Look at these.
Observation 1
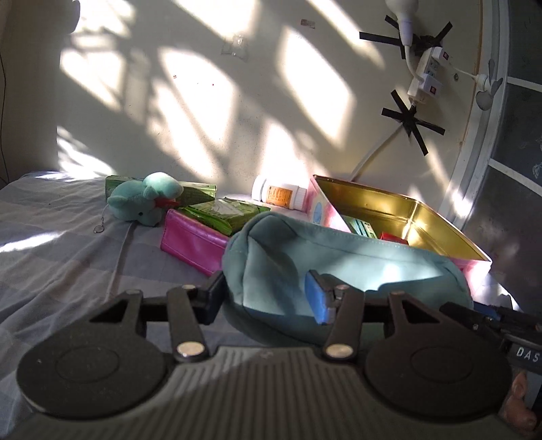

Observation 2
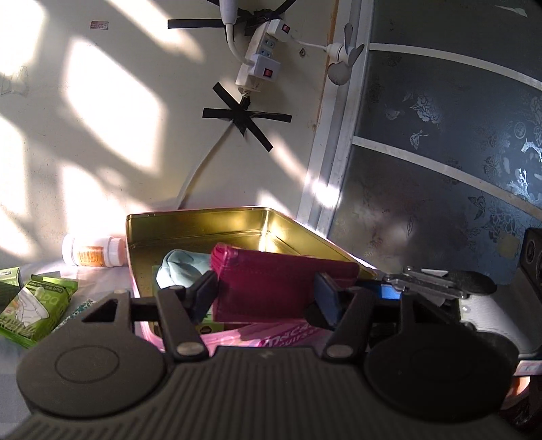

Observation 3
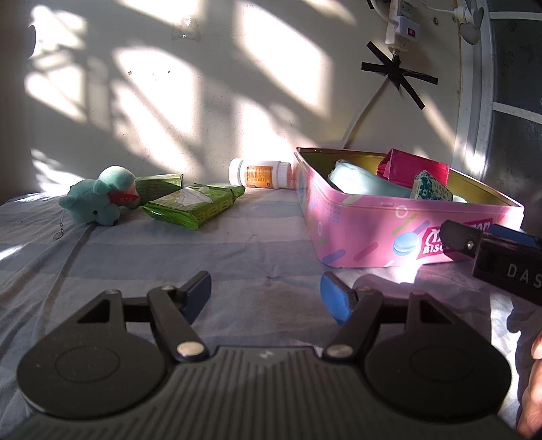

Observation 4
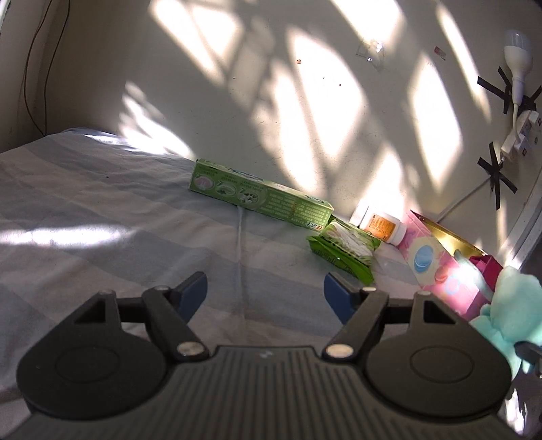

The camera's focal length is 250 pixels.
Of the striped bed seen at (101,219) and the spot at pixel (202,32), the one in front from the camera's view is the striped bed seen at (101,219).
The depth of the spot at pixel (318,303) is 9 inches.
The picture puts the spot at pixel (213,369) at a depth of 2 inches.
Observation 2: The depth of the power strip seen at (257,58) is 15 inches.
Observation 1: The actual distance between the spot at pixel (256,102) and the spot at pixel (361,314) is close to 18 inches.
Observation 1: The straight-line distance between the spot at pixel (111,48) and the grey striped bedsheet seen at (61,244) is 15 inches.
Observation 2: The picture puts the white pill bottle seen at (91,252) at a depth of 13 inches.
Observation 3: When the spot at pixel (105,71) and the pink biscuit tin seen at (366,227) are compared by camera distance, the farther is the spot at pixel (105,71).
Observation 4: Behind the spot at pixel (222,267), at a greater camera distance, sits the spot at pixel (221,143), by 8 inches.
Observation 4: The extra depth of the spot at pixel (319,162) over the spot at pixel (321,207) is 3 inches.
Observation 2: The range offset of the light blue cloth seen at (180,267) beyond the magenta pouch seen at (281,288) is 5 inches.
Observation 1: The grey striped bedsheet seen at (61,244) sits 10 inches from the camera.
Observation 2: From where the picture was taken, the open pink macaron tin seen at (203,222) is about 19 inches away.
